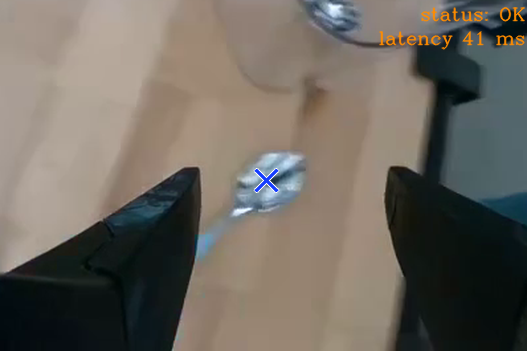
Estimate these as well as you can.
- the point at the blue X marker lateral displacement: Left: 0.2cm
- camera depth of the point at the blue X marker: 24.2cm
